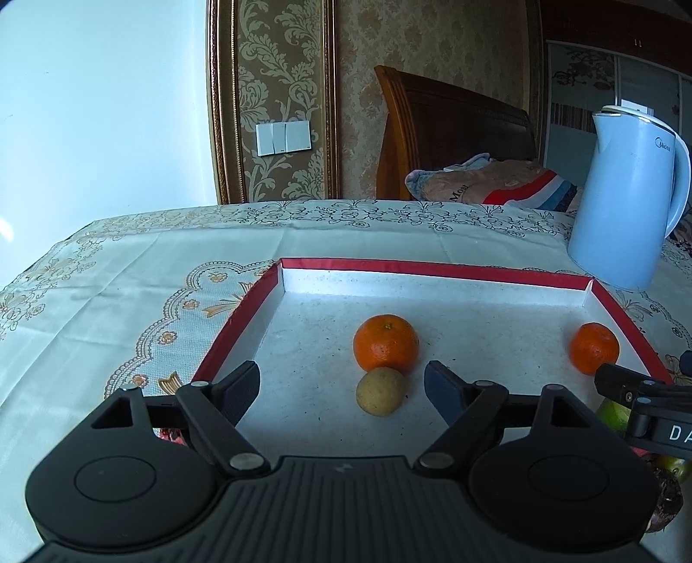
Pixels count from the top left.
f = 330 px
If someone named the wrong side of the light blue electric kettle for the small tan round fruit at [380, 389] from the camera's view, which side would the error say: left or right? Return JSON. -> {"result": "right"}
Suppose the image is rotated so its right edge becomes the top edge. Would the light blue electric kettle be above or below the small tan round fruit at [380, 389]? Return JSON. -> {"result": "above"}
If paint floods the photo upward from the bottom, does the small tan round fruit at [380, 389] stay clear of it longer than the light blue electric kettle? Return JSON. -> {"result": "no"}
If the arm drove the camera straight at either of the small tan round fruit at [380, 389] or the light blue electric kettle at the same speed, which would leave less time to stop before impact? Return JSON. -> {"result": "the small tan round fruit"}
